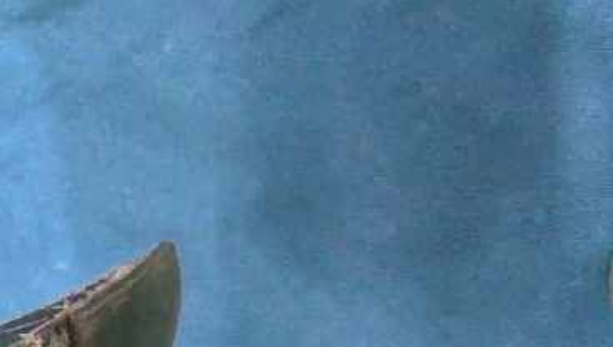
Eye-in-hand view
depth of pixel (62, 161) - 18.4 centimetres
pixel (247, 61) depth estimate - 16.2 centimetres
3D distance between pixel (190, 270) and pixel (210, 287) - 0.6 centimetres
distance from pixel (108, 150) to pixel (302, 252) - 5.2 centimetres
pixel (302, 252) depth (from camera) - 16.8 centimetres
